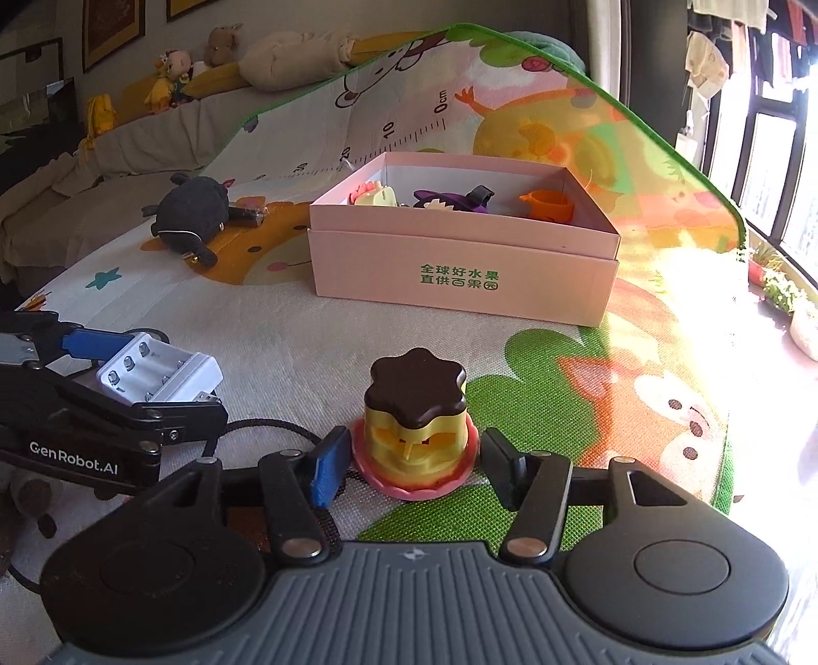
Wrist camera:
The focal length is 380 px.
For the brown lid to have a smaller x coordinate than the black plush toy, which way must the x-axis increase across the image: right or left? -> Left
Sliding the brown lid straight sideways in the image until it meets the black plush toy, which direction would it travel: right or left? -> Left
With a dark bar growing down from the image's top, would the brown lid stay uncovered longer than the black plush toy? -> Yes
